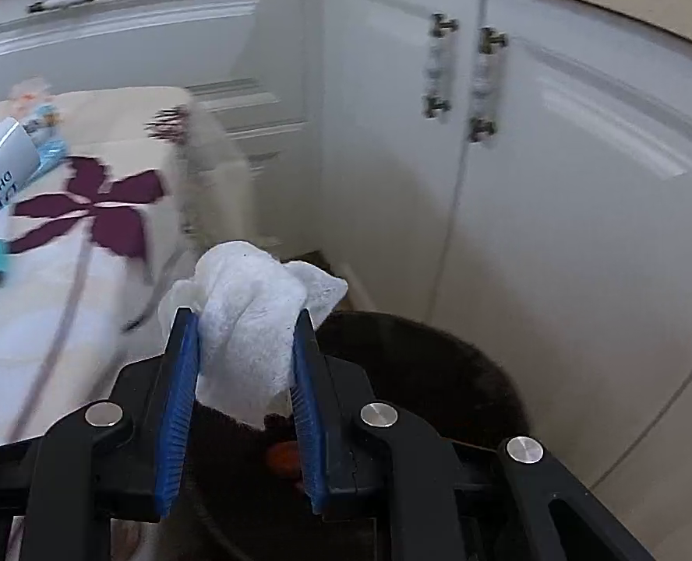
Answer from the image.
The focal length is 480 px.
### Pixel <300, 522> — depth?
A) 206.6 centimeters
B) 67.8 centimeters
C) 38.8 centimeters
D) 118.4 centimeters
C

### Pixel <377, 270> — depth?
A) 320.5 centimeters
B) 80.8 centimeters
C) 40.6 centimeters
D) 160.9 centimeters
B

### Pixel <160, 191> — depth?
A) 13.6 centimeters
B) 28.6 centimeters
B

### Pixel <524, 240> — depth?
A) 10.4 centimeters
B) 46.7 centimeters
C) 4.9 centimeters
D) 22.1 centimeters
B

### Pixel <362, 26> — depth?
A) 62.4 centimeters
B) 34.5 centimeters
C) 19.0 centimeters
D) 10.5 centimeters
A

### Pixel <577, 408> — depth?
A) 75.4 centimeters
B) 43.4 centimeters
B

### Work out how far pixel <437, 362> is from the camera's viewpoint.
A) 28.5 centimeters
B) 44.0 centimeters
B

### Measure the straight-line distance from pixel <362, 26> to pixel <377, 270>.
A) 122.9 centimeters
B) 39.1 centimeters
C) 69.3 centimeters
B

